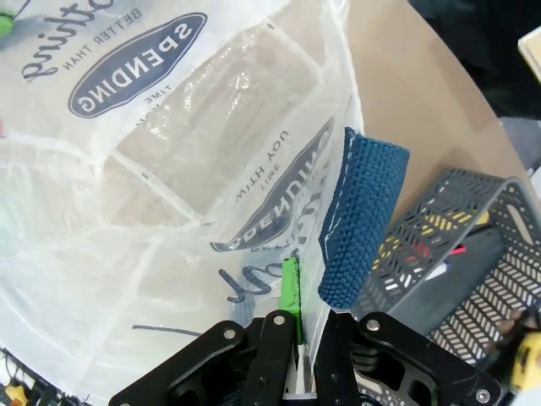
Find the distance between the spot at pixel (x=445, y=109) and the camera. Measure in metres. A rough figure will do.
0.33
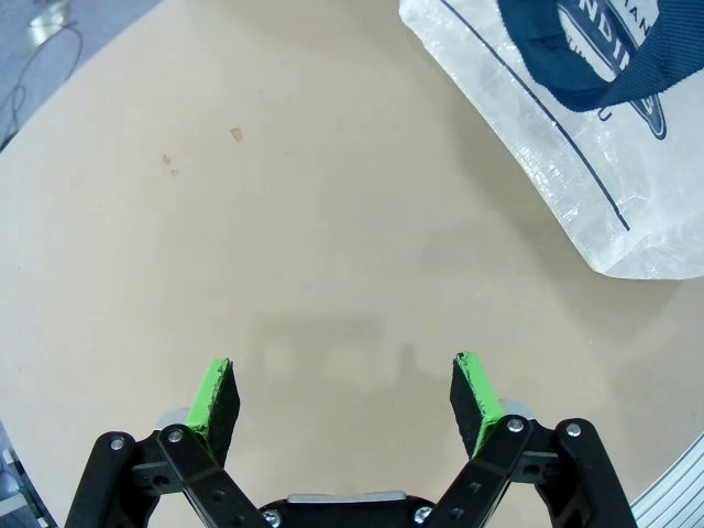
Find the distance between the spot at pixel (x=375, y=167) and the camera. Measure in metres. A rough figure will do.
0.26
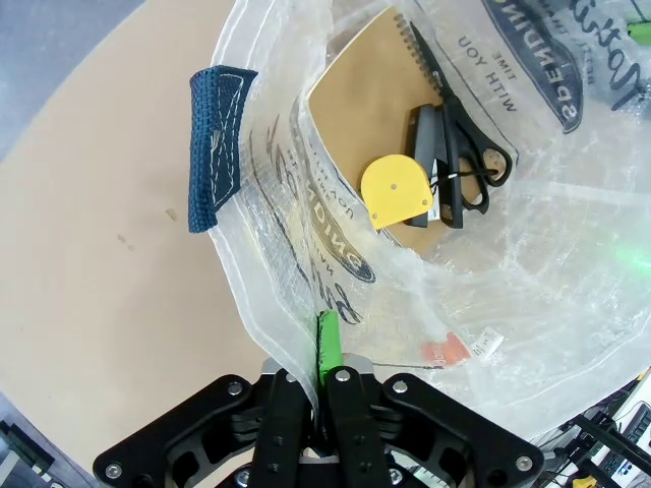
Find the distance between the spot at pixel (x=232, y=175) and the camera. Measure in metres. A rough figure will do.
0.10
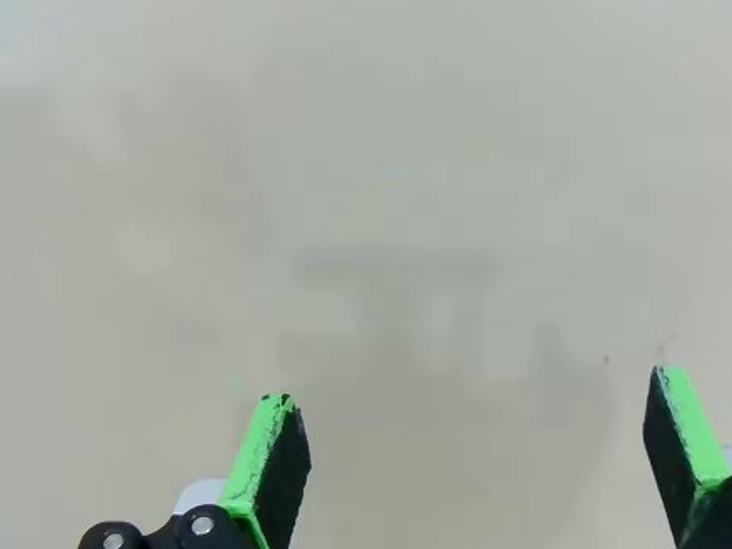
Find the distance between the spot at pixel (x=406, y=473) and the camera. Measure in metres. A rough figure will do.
0.24
